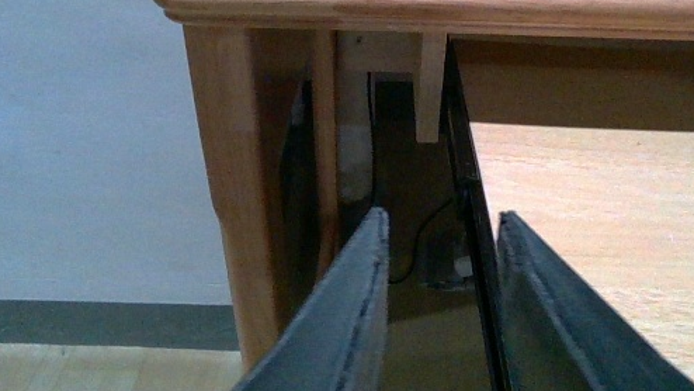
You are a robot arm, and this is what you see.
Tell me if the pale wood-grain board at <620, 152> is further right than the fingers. yes
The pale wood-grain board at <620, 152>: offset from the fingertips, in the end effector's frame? right by 4.6 inches, down by 4.1 inches, forward by 7.0 inches
